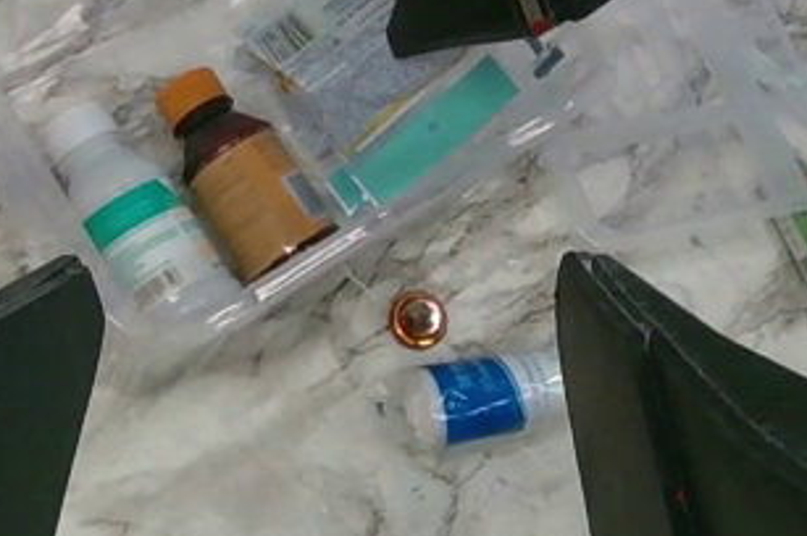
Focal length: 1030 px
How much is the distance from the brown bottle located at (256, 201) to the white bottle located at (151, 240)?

4.5 centimeters

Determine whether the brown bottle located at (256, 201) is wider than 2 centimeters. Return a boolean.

true

